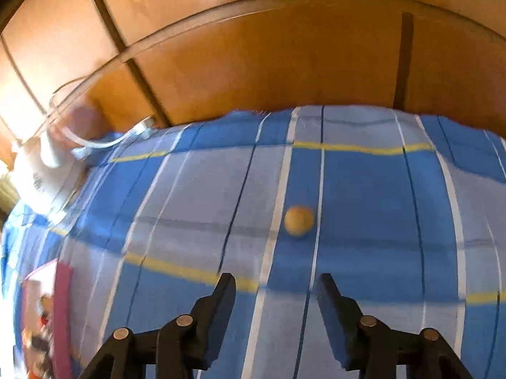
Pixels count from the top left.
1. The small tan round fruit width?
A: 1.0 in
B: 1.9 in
A
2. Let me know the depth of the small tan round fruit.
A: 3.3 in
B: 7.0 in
B
